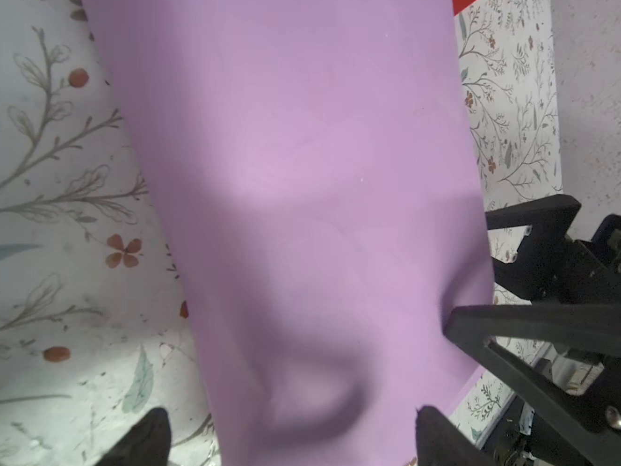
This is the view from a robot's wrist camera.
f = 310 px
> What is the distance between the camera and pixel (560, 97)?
0.554 m
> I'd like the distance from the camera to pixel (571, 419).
0.127 m
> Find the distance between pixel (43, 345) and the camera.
0.110 m
